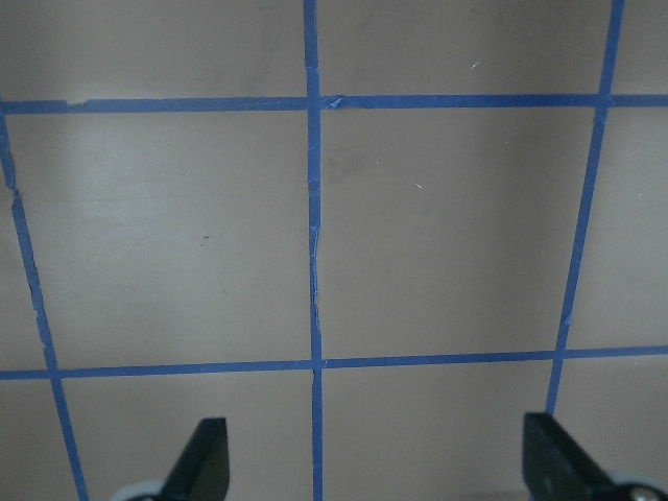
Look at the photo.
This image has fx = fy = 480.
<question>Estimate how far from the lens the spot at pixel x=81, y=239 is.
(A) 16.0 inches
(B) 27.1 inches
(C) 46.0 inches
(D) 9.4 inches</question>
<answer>A</answer>
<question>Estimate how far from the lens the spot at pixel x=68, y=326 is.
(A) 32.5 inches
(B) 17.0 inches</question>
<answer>B</answer>
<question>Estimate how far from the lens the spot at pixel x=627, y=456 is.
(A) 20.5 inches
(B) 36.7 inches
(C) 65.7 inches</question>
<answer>A</answer>
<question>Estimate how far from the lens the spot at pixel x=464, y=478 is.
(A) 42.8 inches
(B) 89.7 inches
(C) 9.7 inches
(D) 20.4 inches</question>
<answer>D</answer>
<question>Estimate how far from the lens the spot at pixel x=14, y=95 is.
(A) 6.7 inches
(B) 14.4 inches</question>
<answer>B</answer>
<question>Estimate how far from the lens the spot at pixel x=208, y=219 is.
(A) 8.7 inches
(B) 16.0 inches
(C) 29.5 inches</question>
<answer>B</answer>
